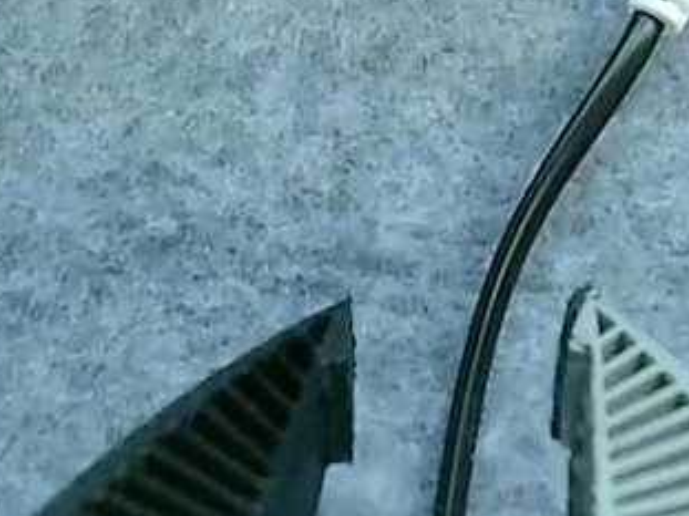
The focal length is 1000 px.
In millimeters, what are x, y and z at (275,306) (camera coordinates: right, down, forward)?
(-11, 7, 155)

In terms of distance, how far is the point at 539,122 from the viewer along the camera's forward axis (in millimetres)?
156

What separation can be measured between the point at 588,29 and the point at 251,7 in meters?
0.055

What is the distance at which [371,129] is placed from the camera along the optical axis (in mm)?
158

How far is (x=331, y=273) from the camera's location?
0.155 m

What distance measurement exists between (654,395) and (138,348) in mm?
81

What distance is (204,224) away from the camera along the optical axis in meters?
0.158

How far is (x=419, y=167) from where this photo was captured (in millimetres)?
156

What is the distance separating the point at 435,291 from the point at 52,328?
59 mm

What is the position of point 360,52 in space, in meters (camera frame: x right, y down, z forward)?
(0.002, -0.033, 0.161)

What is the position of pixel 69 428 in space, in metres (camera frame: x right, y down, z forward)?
(-0.041, 0.025, 0.154)

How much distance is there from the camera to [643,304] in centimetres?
14.9

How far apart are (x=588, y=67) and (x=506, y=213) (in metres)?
0.027

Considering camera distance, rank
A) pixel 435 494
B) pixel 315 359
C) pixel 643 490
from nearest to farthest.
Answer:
pixel 643 490
pixel 315 359
pixel 435 494

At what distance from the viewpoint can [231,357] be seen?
0.506 ft

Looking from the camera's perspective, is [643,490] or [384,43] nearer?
[643,490]

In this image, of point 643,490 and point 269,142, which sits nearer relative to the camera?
point 643,490

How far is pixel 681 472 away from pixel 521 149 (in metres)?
0.070

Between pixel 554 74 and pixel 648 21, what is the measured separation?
1.6 centimetres

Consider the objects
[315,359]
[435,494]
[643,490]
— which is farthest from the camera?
[435,494]

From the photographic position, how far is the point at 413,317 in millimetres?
152

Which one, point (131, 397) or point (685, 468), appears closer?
point (685, 468)

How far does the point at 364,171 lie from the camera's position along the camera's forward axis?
15.7 cm
